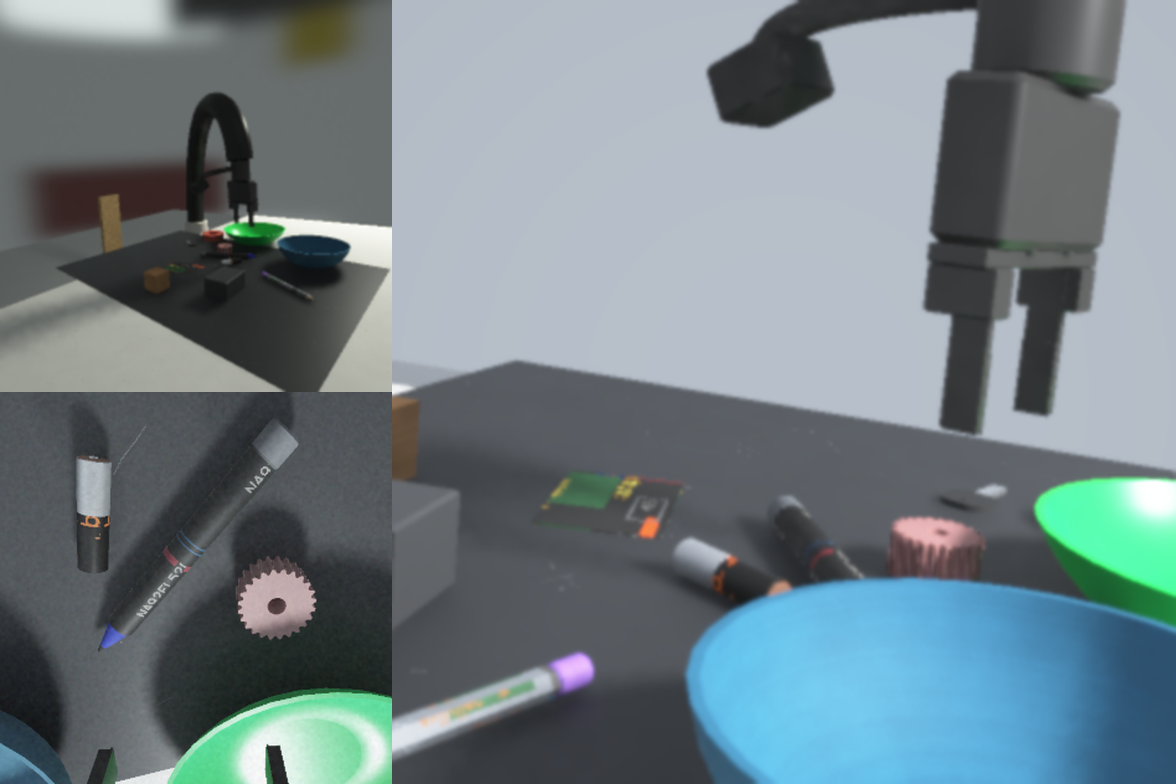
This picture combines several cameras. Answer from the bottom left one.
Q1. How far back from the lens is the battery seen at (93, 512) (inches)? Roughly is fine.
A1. around 6 in

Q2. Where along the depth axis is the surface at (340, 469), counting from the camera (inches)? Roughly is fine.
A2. around 7 in

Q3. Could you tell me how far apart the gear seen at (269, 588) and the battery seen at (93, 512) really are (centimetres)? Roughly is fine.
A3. around 9 cm

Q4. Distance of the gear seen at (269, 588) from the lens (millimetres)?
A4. around 170 mm

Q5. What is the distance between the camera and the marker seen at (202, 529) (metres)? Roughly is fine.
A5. around 0.16 m

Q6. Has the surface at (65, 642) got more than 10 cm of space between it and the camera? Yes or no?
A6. yes

